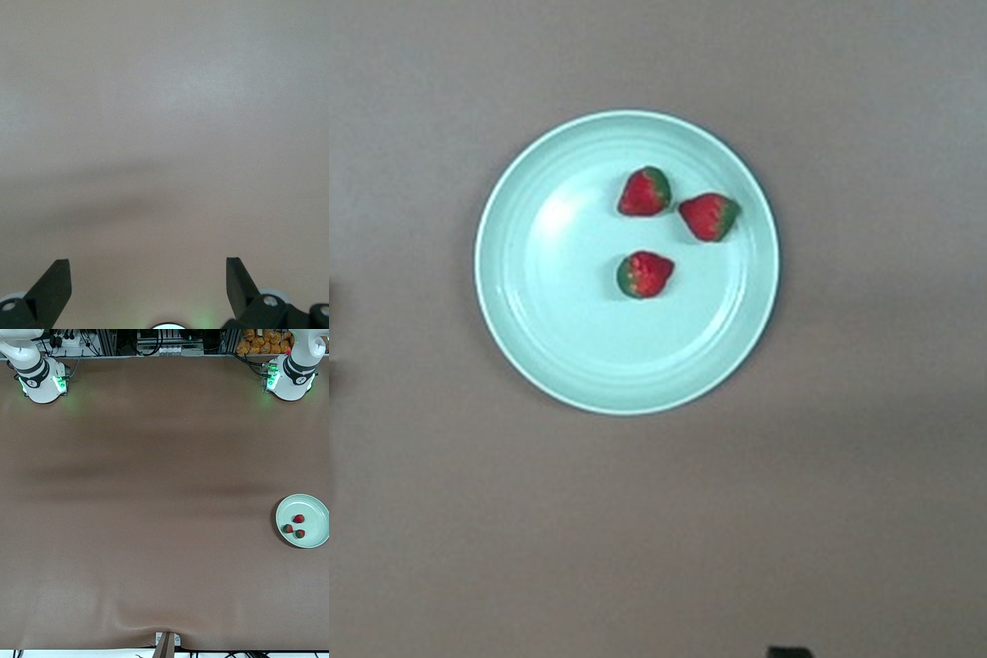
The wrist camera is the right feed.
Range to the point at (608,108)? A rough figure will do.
about 59 centimetres
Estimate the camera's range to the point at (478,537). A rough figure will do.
about 62 centimetres
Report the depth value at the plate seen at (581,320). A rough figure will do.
about 60 centimetres
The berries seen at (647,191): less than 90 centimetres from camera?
yes
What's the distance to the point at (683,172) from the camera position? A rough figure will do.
about 59 centimetres
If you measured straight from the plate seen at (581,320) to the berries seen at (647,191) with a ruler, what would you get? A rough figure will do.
about 10 centimetres
